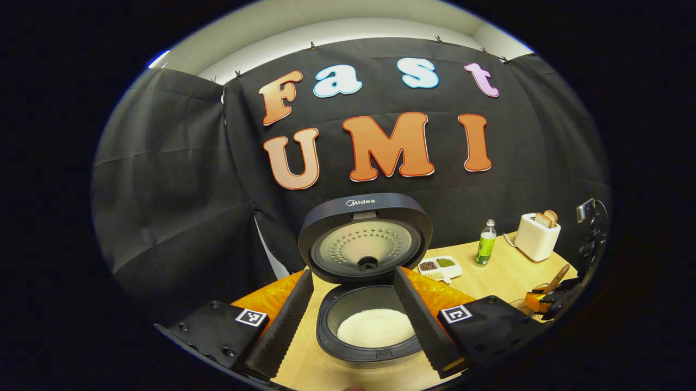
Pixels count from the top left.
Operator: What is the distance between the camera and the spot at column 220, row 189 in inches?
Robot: Roughly 29.3 inches.
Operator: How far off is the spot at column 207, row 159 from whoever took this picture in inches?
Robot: About 26.2 inches.
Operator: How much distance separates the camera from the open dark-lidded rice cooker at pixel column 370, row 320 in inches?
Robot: The open dark-lidded rice cooker at pixel column 370, row 320 sits about 12.0 inches away.
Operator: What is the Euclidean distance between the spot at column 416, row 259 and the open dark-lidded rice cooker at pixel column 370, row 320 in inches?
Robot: Estimated: 7.8 inches.
